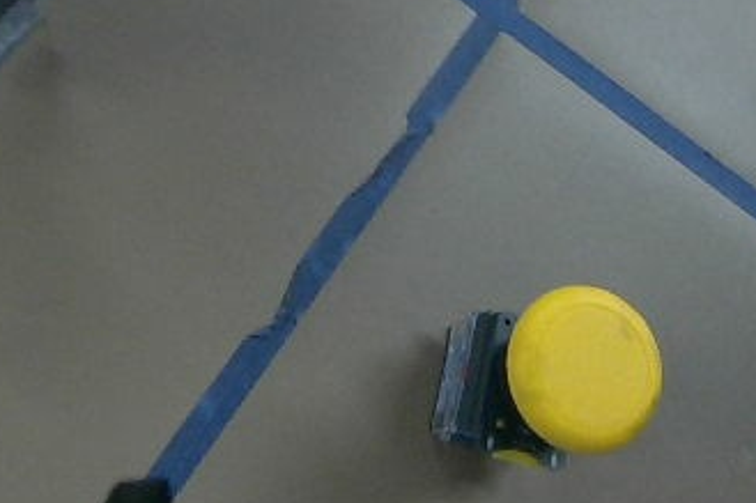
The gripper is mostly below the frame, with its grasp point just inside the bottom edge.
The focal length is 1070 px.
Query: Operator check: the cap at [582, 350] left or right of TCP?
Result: Right, that's it.
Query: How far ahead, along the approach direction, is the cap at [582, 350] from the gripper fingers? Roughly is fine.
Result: Approx. 3 inches.
